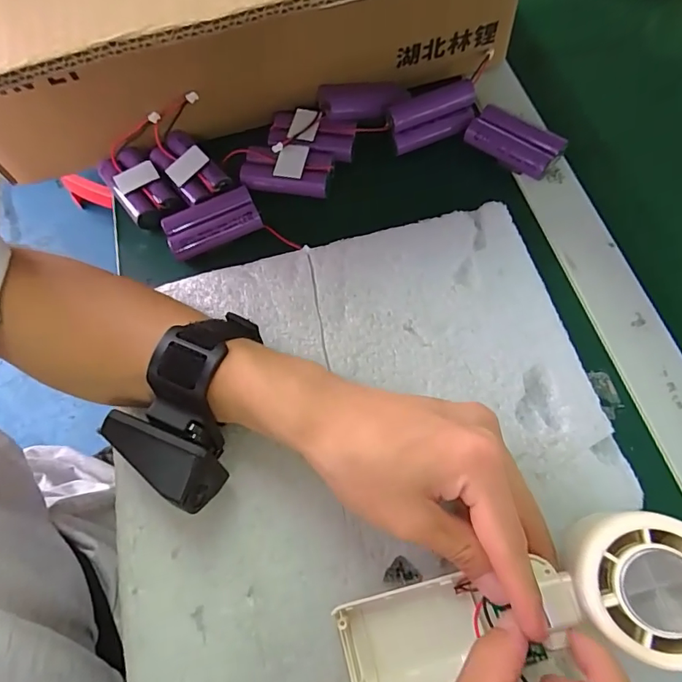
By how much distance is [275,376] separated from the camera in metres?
0.228

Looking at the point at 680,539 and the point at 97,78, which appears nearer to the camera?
the point at 680,539

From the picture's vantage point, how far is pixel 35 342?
0.261 m

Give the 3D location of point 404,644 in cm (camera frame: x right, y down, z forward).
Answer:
(3.0, 14.6, 22.4)

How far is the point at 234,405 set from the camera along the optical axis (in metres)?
0.228

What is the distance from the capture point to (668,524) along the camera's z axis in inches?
7.57

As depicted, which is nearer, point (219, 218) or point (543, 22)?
point (219, 218)

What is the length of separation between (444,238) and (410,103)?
10.9cm

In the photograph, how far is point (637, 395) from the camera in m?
0.281

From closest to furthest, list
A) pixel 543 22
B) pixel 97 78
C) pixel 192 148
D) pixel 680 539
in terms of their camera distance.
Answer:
1. pixel 680 539
2. pixel 97 78
3. pixel 192 148
4. pixel 543 22

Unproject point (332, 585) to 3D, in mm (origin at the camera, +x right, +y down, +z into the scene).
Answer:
(-4, 127, 243)

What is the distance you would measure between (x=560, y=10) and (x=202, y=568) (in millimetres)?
603

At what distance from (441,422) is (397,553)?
91 millimetres

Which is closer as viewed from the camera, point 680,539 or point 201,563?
point 680,539

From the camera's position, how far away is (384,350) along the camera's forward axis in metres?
0.291

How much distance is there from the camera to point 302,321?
11.85 inches

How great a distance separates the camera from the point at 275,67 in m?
0.332

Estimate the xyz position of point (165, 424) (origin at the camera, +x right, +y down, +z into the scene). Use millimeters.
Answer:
(-90, 43, 241)

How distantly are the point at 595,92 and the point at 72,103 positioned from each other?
54.0 cm

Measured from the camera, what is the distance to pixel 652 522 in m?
0.193

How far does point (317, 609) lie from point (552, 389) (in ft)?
0.584

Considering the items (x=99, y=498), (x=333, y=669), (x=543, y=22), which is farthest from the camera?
(x=543, y=22)

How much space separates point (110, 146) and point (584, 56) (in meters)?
0.500
